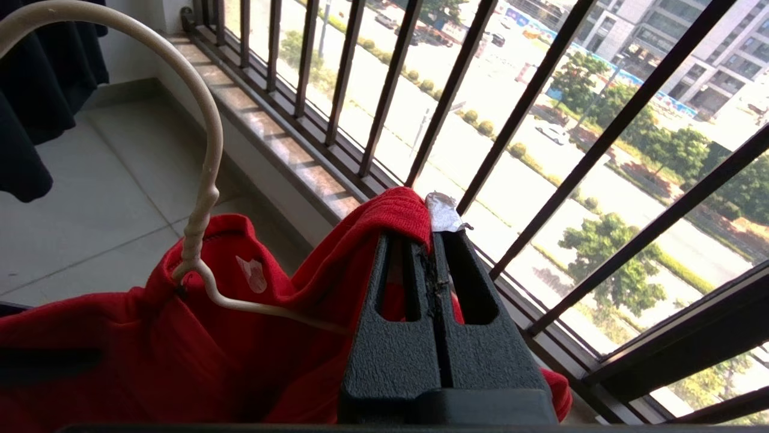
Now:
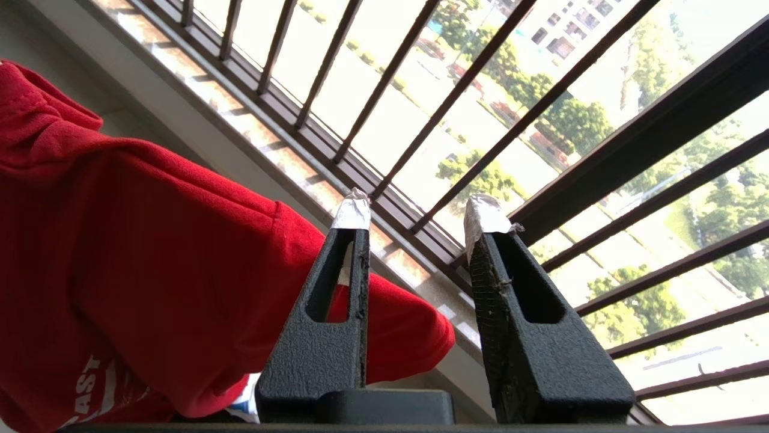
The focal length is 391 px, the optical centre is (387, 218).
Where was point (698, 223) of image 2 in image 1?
out of view
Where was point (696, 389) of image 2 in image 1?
out of view
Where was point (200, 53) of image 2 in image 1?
[309, 140]
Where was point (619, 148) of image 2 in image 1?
out of view
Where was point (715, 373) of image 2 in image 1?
out of view
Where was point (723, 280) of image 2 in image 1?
out of view
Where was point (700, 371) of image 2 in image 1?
out of view
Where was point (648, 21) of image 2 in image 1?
out of view
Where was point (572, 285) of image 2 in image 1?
out of view
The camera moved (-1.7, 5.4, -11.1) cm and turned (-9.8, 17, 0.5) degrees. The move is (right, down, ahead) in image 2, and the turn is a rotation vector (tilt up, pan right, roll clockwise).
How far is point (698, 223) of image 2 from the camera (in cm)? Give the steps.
In image 1: out of view, so can't triangulate
Estimated depth ~ 68.0 cm
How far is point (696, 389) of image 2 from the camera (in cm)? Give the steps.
In image 1: out of view, so can't triangulate
Estimated depth ~ 84.9 cm
